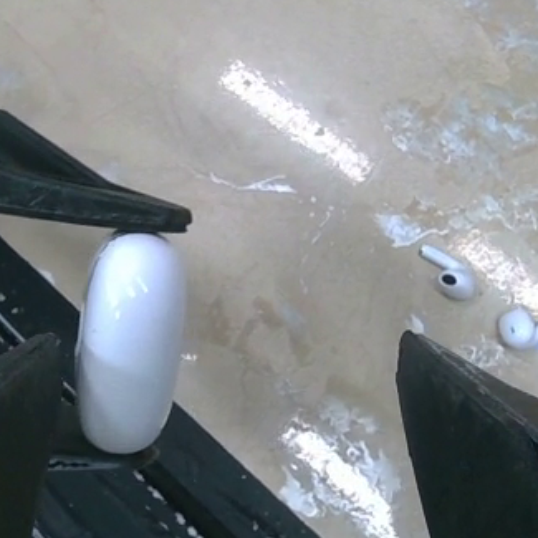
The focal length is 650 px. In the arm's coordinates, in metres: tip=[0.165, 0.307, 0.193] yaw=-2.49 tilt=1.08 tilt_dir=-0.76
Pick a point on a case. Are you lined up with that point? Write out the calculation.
Case: pixel (129, 343)
Where the gripper would land if lowered straight down: (337, 371)
Error right in the picture ≈ -0.020 m
Error up in the picture ≈ 0.000 m
Picture right, in the arm's axes = (cos(yaw), sin(yaw)) = (cos(-2.49), sin(-2.49)) = (-0.795, -0.606)
Picture up, in the arm's axes = (-sin(yaw), cos(yaw)) = (0.606, -0.795)
Move = error right × picture right + error up × picture up = -0.020 × (-0.795, -0.606) + 0.000 × (0.606, -0.795) = (0.016, 0.012) m
Target = tip + move = (0.165, 0.307) + (0.016, 0.012) = (0.181, 0.319) m
Distance to move = √(0.016² + 0.012²) = 0.02000 m
Lined up (within 0.02 m)? 0.02000 ≥ 0.02, so no
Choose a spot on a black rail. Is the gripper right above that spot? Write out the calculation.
Black rail: pixel (237, 527)
Where the gripper would land if lowered straight down: (337, 371)
Error right in the picture ≈ -0.051 m
Error up in the picture ≈ -0.077 m
Picture right, in the arm's axes = (cos(yaw), sin(yaw)) = (cos(-2.49), sin(-2.49)) = (-0.795, -0.606)
Picture up, in the arm's axes = (-sin(yaw), cos(yaw)) = (0.606, -0.795)
Move = error right × picture right + error up × picture up = -0.051 × (-0.795, -0.606) + (-0.077) × (0.606, -0.795) = (-0.006, 0.092) m
Target = tip + move = (0.165, 0.307) + (-0.006, 0.092) = (0.159, 0.399) m
Distance to move = √((-0.006)² + 0.092²) = 0.092 m
Lined up (within 0.02 m)? 0.092 ≥ 0.02, so no
